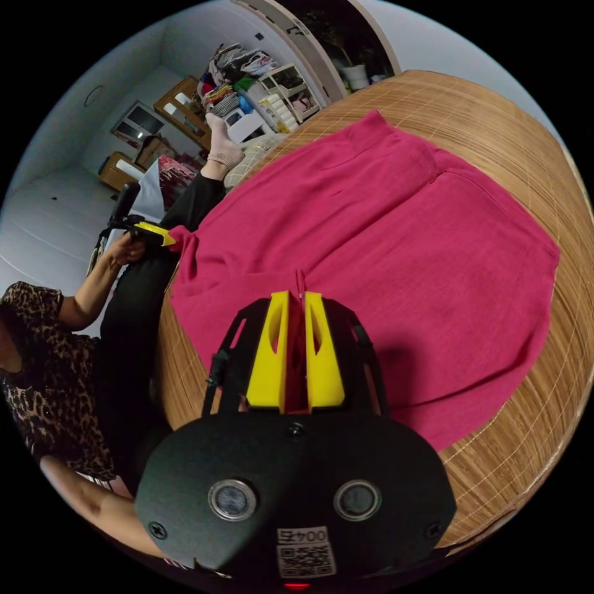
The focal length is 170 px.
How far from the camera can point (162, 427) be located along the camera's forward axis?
0.353m

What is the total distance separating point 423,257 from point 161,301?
2.505 feet

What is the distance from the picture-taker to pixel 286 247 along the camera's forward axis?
0.856ft

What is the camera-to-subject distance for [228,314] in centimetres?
29.3

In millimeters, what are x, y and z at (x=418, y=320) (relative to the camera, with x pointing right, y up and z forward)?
(129, -19, 151)

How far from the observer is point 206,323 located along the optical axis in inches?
12.70

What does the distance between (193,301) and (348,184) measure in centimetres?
39.5

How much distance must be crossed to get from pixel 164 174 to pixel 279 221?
1729 mm

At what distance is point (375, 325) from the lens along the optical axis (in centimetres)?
17.5

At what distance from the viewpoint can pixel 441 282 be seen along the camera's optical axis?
5.67 inches

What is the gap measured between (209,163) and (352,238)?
807 mm

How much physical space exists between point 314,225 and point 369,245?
9.1 cm

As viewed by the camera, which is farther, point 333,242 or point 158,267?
point 158,267

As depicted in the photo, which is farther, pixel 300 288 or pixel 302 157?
pixel 302 157

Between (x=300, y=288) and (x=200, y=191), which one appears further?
(x=200, y=191)

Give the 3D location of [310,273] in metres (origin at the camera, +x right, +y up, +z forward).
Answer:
(0.023, 0.038, 0.231)

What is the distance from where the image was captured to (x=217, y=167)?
59.6cm

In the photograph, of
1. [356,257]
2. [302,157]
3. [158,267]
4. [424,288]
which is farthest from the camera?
[158,267]

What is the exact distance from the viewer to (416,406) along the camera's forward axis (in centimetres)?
13.1

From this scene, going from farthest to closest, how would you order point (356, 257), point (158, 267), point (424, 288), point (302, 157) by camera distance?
point (158, 267) → point (302, 157) → point (356, 257) → point (424, 288)

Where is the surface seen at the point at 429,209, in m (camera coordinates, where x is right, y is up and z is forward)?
(0.172, 0.117, 0.159)

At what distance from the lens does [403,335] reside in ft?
0.516

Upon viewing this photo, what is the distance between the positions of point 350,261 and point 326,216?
85 millimetres
